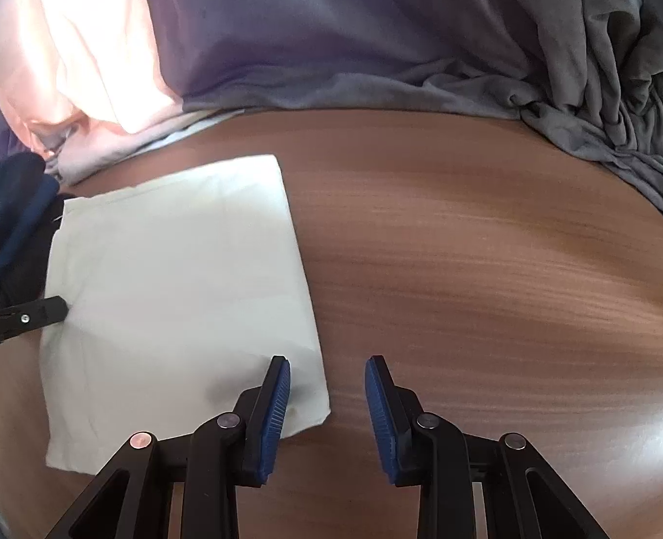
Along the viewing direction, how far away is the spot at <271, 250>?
It's 18.3 centimeters away.
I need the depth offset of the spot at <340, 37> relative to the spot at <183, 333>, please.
11.5 centimeters behind.
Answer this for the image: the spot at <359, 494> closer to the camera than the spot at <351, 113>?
yep
